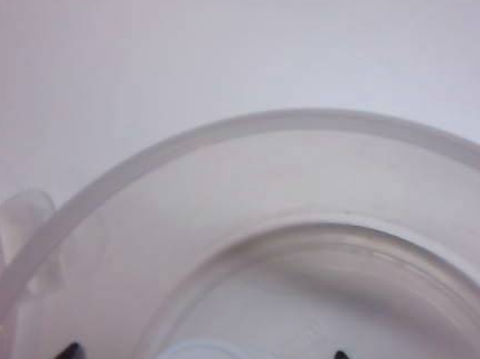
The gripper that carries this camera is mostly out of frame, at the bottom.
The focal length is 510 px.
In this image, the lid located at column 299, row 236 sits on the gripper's right.
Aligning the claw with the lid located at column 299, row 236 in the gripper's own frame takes 23 mm right and 36 mm down.
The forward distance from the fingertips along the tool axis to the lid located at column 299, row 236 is 74 mm.
